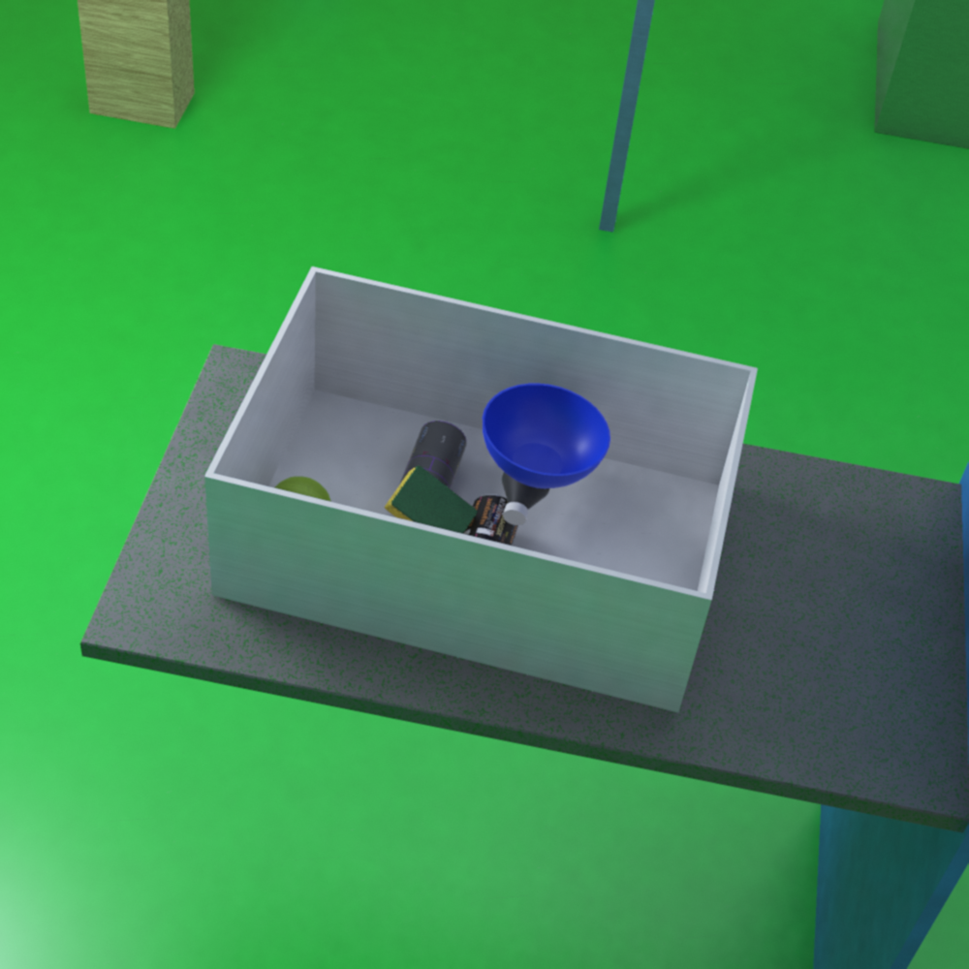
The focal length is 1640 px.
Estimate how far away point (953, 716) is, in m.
2.036
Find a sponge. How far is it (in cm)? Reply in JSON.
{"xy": [429, 503], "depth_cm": 207.7}
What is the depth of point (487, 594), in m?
1.934
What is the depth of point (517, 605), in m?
1.935
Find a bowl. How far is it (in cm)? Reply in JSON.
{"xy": [545, 434], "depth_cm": 213.3}
